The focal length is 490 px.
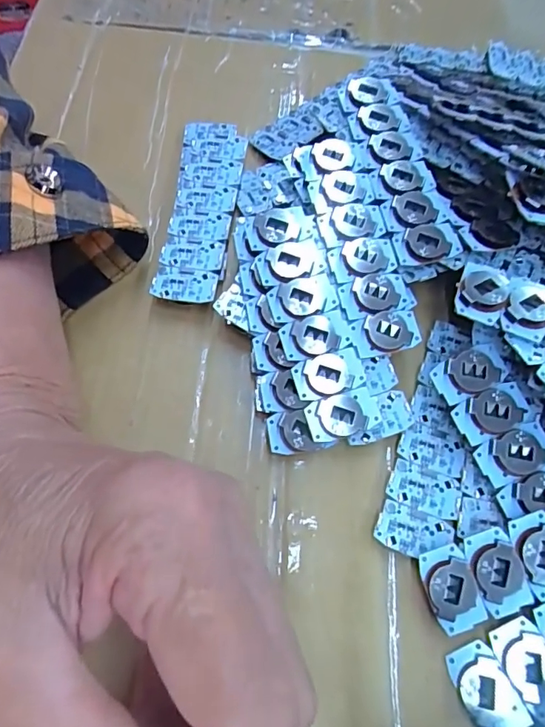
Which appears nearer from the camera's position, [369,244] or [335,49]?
[369,244]

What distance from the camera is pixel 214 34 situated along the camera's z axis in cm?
32.9

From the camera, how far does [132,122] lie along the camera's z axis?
40.6 cm

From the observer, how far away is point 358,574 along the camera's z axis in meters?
0.191

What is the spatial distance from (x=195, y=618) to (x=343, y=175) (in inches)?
7.84

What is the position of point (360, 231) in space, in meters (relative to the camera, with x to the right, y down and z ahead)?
(0.040, -0.061, 0.226)

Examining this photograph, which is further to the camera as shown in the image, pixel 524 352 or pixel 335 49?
pixel 335 49

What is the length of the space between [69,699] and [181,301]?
159mm

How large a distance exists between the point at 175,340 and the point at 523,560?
0.553ft

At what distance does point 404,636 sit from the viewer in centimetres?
18.5

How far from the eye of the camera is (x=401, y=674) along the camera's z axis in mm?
179

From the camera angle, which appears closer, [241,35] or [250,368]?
[250,368]

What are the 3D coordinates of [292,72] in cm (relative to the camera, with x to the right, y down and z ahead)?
(1.3, -19.9, 33.7)

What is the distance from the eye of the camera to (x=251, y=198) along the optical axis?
264mm

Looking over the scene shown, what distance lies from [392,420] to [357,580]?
65mm

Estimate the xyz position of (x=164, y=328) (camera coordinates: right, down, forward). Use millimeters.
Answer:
(-52, -17, 234)

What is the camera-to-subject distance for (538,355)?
0.188 m

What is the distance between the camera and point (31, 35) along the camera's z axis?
1.115ft

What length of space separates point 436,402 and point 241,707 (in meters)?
0.155

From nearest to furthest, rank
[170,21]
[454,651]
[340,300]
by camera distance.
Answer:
[454,651] → [340,300] → [170,21]

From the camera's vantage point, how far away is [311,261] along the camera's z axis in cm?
22.1

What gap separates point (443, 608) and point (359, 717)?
0.158 feet

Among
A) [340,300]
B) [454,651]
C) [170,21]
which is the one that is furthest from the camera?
[170,21]
